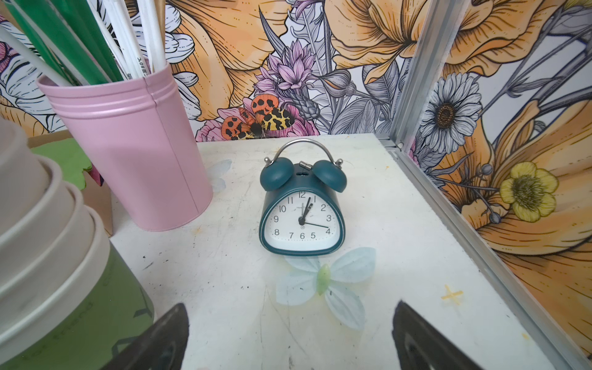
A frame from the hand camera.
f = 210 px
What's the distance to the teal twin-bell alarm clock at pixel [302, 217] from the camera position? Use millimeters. I'd estimate 204 millimeters.
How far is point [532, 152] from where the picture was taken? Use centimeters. 24.1 centimeters from the camera.
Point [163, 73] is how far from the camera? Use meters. Looks like 0.189 meters.
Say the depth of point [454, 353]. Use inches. Somewhere near 2.5 inches.
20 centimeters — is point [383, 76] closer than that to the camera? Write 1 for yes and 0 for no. 0
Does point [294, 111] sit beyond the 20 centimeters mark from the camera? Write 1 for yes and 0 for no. 1
